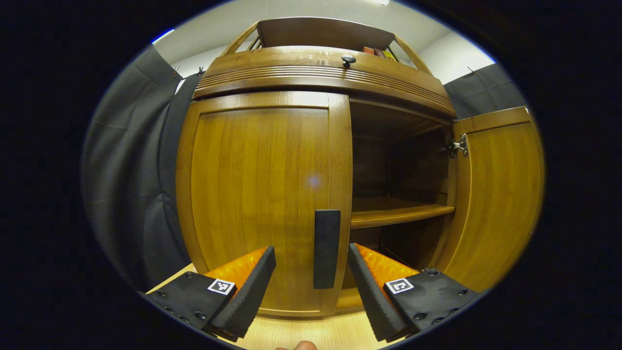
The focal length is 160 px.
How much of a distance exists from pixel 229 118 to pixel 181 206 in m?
0.192

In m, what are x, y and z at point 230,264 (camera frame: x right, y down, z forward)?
(-0.064, 0.080, 0.094)

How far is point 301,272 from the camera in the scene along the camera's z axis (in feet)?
0.681

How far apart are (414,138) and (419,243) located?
0.386m

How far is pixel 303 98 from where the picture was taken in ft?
0.687

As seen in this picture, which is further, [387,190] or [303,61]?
[387,190]

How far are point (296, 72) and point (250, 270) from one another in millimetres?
301

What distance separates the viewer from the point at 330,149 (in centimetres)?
20.9

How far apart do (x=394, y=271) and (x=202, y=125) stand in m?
0.327

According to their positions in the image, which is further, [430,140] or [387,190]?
[387,190]

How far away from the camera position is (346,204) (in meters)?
0.208

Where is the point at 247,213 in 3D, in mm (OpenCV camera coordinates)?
(-91, 59, 206)

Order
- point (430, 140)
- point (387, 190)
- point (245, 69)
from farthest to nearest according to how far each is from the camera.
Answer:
point (387, 190) > point (430, 140) > point (245, 69)

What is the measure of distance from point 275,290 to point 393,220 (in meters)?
0.250

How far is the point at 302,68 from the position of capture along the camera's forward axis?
0.206 meters

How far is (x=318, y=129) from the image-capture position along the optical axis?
0.691ft

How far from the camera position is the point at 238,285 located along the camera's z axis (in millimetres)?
69

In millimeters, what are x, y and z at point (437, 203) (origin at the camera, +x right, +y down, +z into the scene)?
(336, 79, 303)

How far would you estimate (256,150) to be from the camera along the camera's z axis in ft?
0.686

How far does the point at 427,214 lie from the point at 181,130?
49.1cm

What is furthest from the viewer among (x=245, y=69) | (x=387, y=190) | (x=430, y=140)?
(x=387, y=190)

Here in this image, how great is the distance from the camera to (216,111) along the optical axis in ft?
0.666
